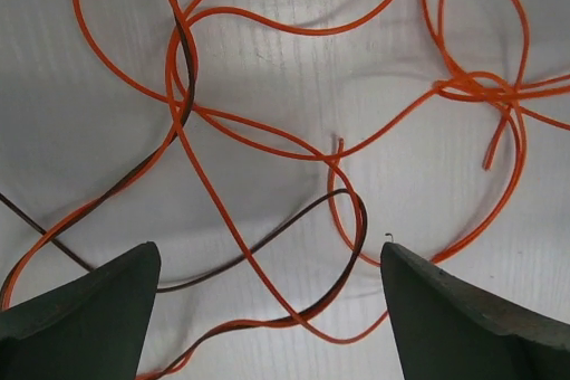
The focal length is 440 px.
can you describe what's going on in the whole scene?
several lengths of thin orange cord and a dark brown or black one are looped and crossed over a pale, whitish surface. some of the orange cord bunches together at the upper right, where a loose end sticks out. two dark gripper fingers poke in from the bottom left and bottom right.

How far away along the pointing direction is the point near (482, 86) from the gripper fingertips? Measure in cm.
6.2 cm.

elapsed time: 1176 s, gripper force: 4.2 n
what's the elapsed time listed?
the elapsed time is 1176 s.

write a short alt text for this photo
orange and dark cords lie in tangled loops on a pale surface, with two dark gripper fingers at the bottom.

